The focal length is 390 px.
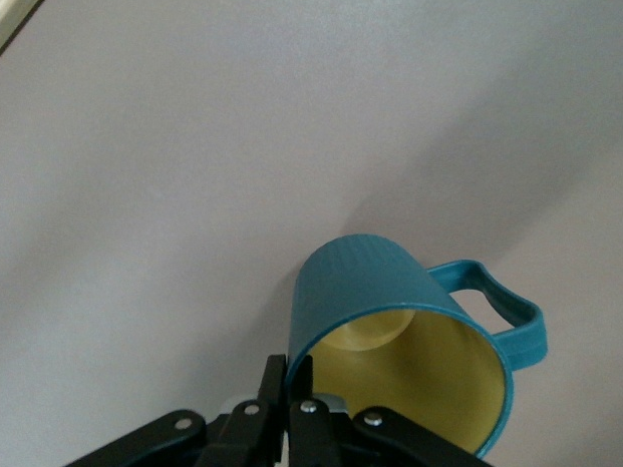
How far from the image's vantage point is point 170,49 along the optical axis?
0.239 metres

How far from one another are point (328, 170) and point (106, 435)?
272mm

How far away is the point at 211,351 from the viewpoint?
29.4cm

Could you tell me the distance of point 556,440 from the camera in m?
0.318

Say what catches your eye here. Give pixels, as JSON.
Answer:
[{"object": "teal cup", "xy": [394, 322]}]

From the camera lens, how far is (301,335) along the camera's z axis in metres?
0.142

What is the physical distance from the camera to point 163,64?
242 mm

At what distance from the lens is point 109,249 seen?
0.271 m

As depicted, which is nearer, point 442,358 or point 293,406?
point 293,406

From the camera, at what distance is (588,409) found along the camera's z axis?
1.019 feet

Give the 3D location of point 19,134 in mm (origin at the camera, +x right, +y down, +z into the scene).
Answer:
(-188, -64, 250)

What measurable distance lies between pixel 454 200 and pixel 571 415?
0.211 meters

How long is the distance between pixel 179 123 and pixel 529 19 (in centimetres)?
22.9

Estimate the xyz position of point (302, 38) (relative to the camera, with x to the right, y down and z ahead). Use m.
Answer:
(-0.006, -0.120, 0.237)

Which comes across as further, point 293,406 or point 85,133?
point 85,133

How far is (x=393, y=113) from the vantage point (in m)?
0.250

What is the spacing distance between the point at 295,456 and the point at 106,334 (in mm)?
248

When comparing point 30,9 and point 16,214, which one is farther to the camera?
point 16,214
